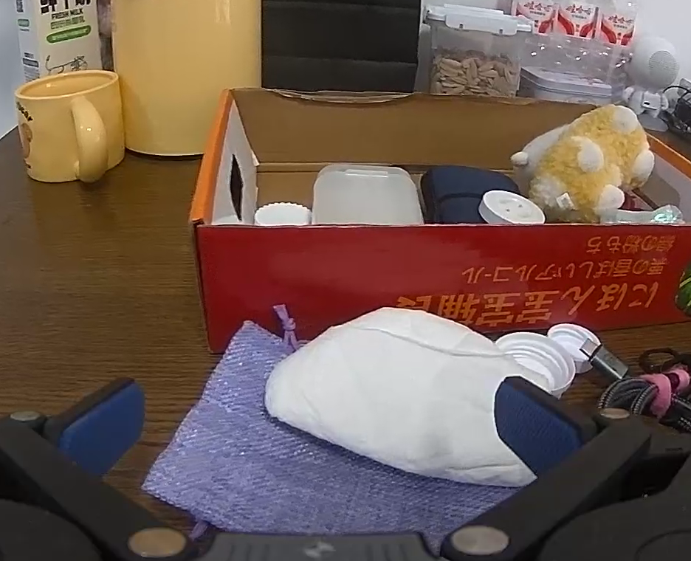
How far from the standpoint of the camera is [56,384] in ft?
0.761

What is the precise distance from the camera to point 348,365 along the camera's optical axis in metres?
0.217

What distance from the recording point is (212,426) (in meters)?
0.205

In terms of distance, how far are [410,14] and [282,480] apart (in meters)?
0.502

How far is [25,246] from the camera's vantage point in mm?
331

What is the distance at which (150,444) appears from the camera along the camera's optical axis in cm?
21.0

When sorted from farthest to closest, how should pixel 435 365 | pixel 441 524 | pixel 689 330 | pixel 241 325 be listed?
pixel 689 330, pixel 241 325, pixel 435 365, pixel 441 524

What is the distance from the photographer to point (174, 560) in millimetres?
57

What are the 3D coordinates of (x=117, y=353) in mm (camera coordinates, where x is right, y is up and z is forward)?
(-112, -37, 254)

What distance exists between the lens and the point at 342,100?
41.6 centimetres

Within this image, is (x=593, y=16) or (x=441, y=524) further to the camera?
(x=593, y=16)

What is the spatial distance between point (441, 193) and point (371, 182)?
0.163ft

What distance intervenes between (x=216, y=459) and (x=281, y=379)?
40mm

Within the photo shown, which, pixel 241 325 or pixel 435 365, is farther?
pixel 241 325

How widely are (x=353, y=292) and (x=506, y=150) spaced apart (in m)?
0.283

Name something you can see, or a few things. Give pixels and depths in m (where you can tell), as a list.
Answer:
- dark case [461, 193]: 0.349 m
- purple pouch [265, 484]: 0.191 m
- clear container [365, 196]
- milk carton [54, 1]: 0.440 m
- mug [69, 126]: 0.385 m

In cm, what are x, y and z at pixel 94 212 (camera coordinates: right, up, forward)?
(-18.4, 4.9, 37.4)

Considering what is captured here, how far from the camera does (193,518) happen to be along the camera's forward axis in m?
0.181
